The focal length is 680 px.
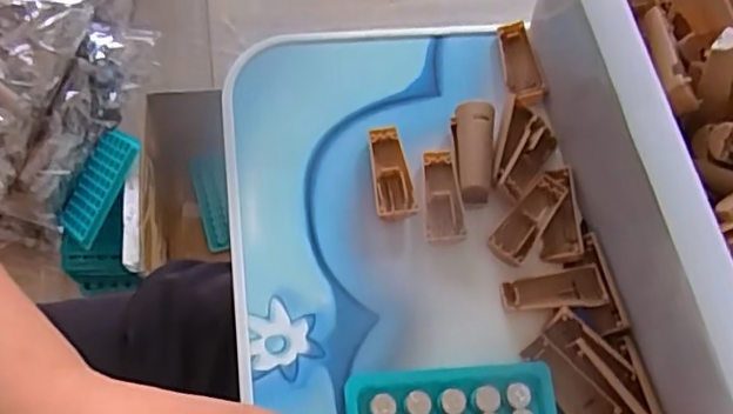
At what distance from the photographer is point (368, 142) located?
0.364 metres

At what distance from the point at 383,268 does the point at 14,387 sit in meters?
0.178

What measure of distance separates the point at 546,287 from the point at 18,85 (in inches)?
24.59

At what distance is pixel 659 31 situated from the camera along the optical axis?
12.40 inches

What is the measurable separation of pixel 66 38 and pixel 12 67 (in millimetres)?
72

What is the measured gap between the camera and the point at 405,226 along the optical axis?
35.1 centimetres

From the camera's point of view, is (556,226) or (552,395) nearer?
(552,395)

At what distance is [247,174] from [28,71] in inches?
19.19

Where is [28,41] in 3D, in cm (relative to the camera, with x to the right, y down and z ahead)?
(-36.9, -18.0, 74.7)

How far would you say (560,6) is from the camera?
15.60 inches

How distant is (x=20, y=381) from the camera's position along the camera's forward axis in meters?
0.218

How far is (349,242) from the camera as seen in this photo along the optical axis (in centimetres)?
34.8

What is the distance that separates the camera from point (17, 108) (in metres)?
0.732

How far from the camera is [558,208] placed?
0.357 meters

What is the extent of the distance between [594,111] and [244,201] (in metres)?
0.193

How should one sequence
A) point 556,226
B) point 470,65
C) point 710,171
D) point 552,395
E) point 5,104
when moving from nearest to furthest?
point 710,171, point 552,395, point 556,226, point 470,65, point 5,104

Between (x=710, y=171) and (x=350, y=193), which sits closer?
(x=710, y=171)

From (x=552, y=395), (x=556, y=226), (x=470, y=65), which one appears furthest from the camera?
(x=470, y=65)

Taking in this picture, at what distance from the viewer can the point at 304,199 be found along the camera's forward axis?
0.356 metres

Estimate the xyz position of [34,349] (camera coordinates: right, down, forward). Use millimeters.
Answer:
(-112, 48, 230)

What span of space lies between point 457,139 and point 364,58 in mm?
71

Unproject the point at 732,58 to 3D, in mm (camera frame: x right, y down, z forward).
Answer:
(151, -61, 282)

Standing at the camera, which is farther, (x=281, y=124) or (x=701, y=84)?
(x=281, y=124)
